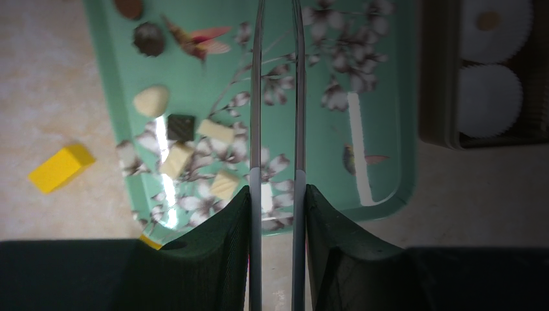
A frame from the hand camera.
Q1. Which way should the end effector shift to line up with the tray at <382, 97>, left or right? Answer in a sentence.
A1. It's right for the tray at <382, 97>.

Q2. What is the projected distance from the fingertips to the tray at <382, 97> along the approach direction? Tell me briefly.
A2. 159 millimetres along the approach axis.

